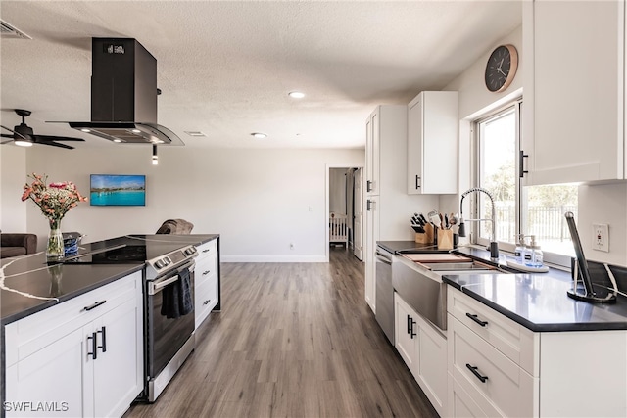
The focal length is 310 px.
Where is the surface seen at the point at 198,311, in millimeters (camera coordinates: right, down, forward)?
(-1053, 941, 2873)

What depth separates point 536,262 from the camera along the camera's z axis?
5.75 ft

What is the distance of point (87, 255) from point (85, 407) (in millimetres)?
1081

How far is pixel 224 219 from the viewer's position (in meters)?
6.57

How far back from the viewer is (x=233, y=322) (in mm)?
3277

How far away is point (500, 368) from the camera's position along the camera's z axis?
3.83ft

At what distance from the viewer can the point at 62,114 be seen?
13.2 feet

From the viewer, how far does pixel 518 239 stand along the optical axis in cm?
213

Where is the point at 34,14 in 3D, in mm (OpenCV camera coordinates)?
(-1676, -1172, 1889)

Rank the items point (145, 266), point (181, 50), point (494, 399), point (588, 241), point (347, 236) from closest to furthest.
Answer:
point (494, 399)
point (588, 241)
point (145, 266)
point (181, 50)
point (347, 236)

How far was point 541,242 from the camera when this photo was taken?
2.04 metres

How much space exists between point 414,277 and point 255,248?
4945 millimetres

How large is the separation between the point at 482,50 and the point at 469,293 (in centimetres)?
190

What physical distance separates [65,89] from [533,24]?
12.9 feet

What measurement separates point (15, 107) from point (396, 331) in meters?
4.93

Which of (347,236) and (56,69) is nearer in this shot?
(56,69)

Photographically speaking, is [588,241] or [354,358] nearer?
[588,241]

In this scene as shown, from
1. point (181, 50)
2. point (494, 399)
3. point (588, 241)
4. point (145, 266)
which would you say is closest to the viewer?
point (494, 399)

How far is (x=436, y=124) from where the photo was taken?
275 centimetres

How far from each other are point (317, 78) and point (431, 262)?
1.88m

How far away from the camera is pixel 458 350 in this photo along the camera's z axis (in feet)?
4.91

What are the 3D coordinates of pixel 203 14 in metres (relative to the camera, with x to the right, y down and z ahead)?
(-0.66, -1.17, 1.89)

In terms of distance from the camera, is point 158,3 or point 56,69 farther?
point 56,69
